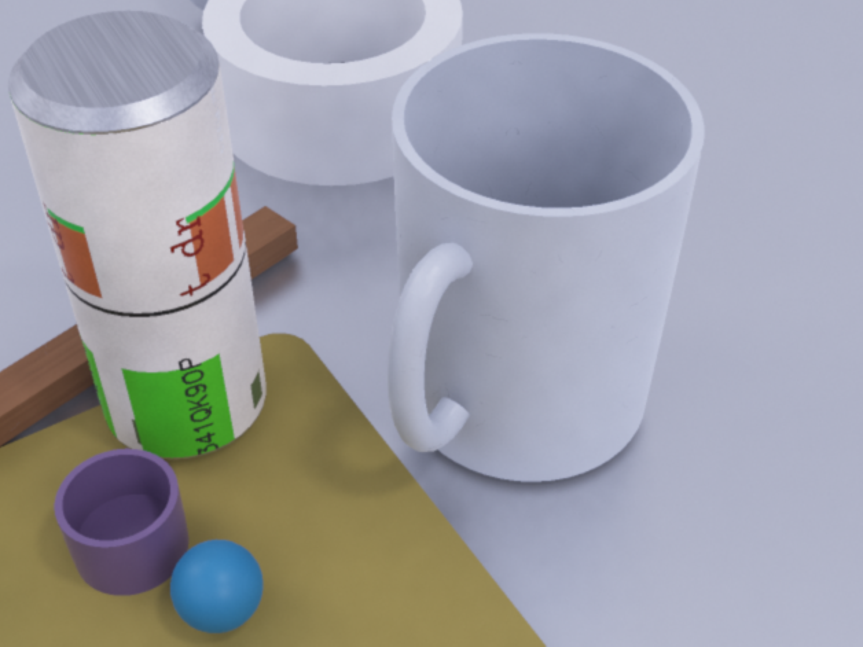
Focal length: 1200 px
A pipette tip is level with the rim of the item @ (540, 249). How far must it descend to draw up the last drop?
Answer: 108 millimeters
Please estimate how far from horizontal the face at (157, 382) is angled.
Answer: 90°
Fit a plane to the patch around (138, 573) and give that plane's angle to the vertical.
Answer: 1°
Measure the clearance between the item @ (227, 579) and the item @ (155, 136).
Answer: 42 millimeters
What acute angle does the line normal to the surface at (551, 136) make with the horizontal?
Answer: 1°
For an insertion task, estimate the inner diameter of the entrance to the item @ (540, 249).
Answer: 79 millimeters
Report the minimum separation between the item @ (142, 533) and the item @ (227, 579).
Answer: 7 millimeters
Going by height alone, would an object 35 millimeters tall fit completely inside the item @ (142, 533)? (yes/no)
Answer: No
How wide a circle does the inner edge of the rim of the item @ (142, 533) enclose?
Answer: 30 millimeters
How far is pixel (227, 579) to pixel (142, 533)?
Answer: 29 millimeters
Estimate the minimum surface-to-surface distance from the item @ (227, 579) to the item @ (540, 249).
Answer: 53 millimeters
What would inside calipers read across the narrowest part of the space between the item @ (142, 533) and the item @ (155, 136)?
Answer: 13 millimeters
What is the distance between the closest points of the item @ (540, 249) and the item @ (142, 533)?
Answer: 65 millimeters
